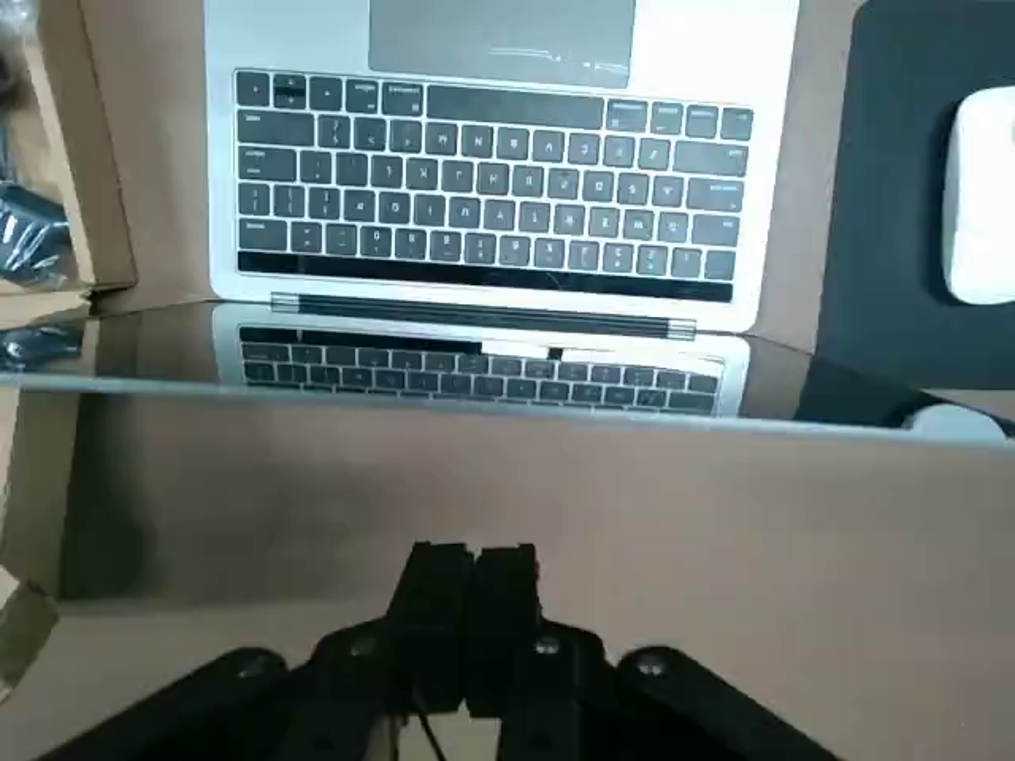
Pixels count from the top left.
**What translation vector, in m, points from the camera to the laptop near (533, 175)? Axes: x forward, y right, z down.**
(0.328, 0.011, -0.114)

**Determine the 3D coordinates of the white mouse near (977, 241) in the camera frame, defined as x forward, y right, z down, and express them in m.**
(0.322, 0.247, -0.077)

